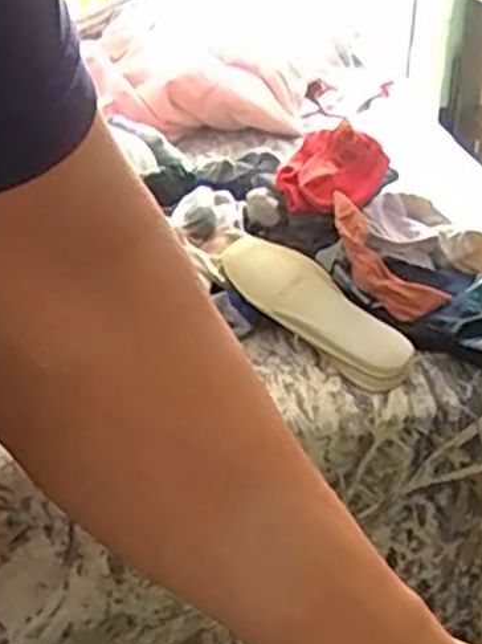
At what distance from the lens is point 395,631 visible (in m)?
0.315

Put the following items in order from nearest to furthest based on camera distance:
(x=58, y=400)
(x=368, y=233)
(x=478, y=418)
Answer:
1. (x=58, y=400)
2. (x=478, y=418)
3. (x=368, y=233)

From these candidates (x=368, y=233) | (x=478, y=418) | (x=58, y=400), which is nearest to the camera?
(x=58, y=400)

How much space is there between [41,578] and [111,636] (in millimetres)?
108

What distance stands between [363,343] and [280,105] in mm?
677

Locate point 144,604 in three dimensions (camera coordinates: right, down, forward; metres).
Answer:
(-0.099, 0.294, 0.831)

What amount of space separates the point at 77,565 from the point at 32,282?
57.8 cm

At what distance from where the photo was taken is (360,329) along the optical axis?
80.9 cm

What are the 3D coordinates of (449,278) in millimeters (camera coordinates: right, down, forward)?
(225, -46, 868)

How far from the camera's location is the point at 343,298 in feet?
2.760

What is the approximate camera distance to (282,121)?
1344 millimetres

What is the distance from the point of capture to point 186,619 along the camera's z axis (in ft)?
2.748

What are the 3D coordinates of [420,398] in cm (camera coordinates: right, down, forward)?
(17.2, 7.3, 76.5)

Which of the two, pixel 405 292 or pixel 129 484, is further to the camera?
pixel 405 292

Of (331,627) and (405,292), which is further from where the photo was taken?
(405,292)

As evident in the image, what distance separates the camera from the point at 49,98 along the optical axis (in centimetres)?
25.7

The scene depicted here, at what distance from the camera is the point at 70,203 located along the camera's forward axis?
290 millimetres

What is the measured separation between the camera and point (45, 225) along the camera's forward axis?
0.936 feet

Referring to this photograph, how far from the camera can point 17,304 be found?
28.3 centimetres

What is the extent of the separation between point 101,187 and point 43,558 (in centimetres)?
59.3

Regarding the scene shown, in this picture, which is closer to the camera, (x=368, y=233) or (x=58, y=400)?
(x=58, y=400)

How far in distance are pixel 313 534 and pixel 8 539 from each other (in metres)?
0.551

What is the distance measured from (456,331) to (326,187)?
0.238m
